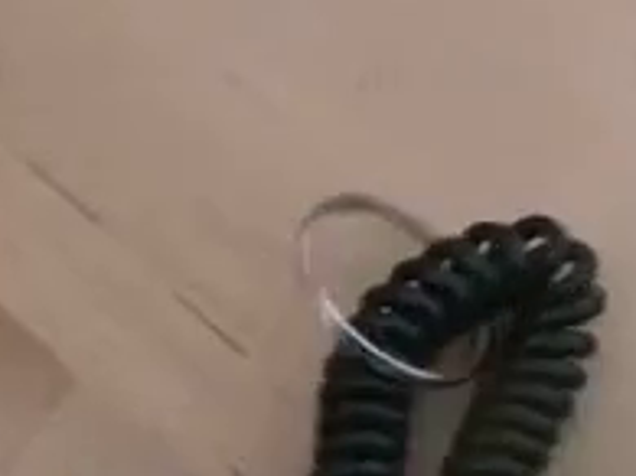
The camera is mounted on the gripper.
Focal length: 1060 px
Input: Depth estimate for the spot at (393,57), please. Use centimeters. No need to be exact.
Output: Approximately 13 centimeters
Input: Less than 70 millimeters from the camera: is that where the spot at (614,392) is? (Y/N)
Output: N
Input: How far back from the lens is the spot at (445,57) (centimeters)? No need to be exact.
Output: Approximately 13 centimeters
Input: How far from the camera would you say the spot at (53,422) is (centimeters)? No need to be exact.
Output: Approximately 11 centimeters
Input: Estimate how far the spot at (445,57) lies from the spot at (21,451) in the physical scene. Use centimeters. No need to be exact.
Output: Approximately 7 centimeters
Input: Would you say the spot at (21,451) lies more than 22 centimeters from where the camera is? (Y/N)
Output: N
